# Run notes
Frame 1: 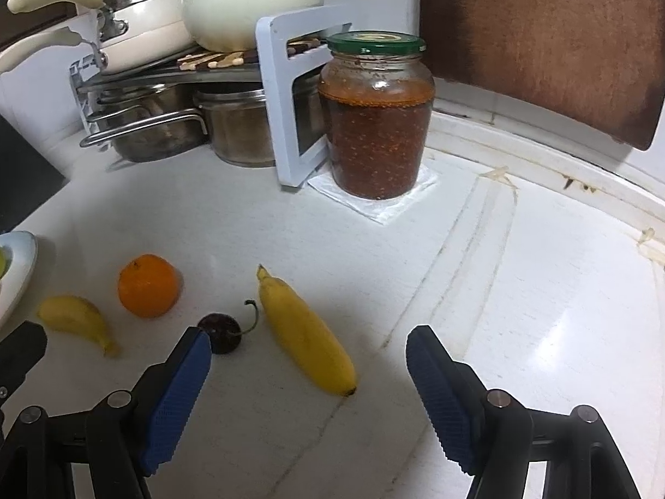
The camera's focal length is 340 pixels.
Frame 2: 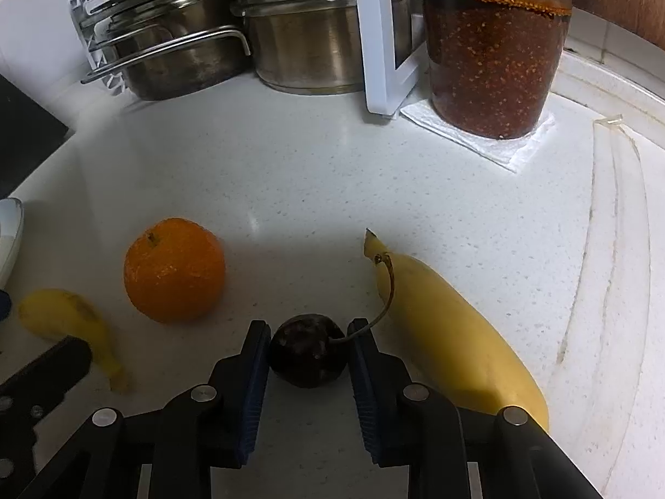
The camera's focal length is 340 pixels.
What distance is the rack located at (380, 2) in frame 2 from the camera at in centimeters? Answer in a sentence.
Looking through the camera, the rack located at (380, 2) in frame 2 is about 14.5 cm away.
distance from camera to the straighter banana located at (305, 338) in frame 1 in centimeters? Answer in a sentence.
The camera depth at the straighter banana located at (305, 338) in frame 1 is 18.3 cm.
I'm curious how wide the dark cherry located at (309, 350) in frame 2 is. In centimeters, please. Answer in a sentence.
A gripper closing on the dark cherry located at (309, 350) in frame 2 needs an opening of about 2.7 cm.
